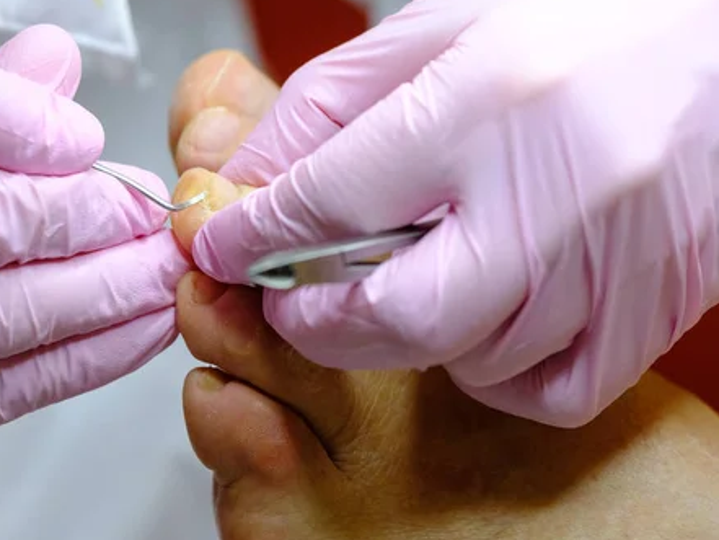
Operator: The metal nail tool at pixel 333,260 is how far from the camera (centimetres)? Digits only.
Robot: 28.3
